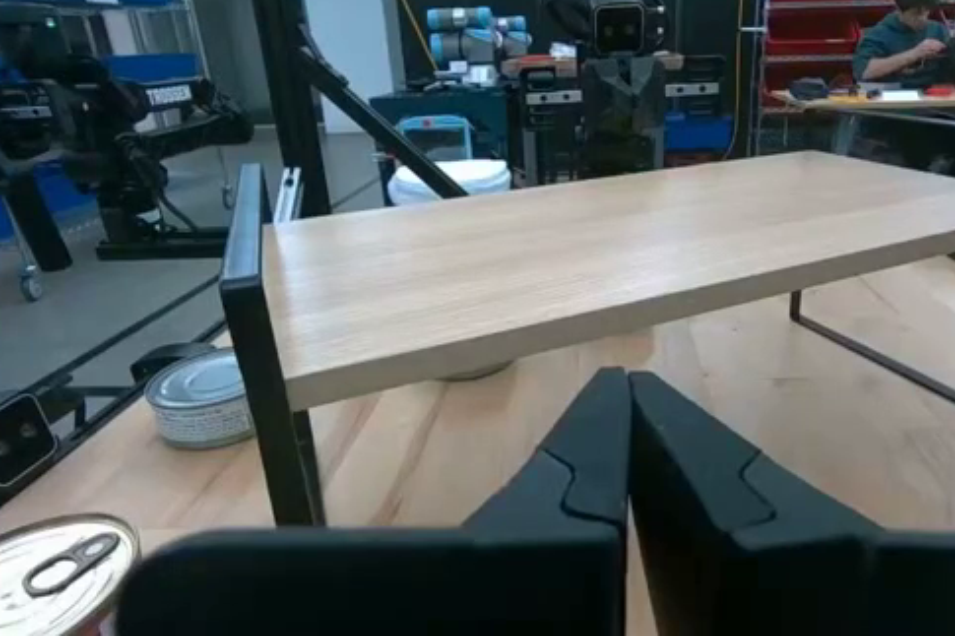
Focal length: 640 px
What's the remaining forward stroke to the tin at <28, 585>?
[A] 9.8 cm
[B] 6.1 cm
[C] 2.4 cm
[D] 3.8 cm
A

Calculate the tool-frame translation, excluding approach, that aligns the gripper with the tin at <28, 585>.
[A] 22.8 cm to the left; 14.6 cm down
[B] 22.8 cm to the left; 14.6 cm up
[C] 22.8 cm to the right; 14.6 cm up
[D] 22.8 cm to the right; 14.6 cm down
A

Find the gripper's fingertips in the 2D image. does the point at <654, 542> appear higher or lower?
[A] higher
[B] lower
B

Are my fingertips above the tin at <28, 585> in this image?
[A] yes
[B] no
A

